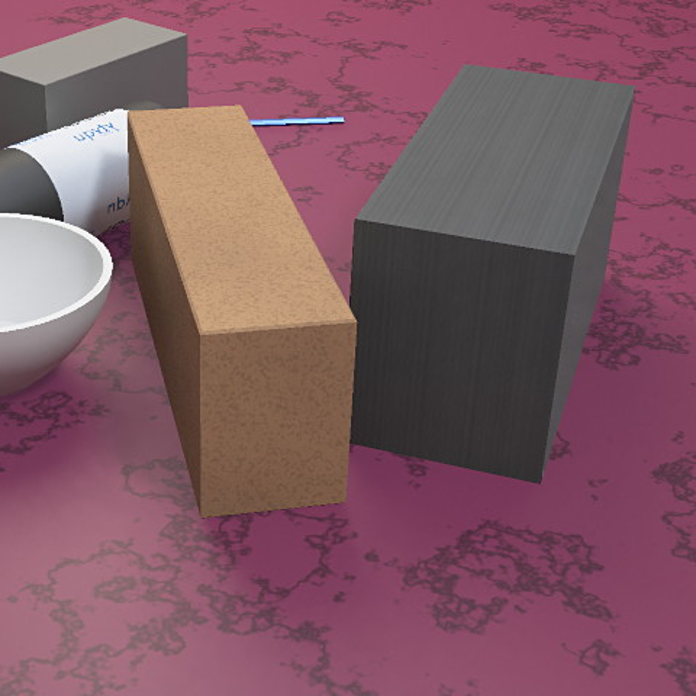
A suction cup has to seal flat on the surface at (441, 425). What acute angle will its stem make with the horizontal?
0°

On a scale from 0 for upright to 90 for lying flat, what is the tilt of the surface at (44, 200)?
26°

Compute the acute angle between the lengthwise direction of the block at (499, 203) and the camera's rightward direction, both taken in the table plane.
73°

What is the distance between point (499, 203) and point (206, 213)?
95 mm

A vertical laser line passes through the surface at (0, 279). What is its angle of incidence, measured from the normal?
54°

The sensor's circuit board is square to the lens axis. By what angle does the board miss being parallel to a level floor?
60°

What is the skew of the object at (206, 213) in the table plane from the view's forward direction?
16°

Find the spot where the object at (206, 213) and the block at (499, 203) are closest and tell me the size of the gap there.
7 mm

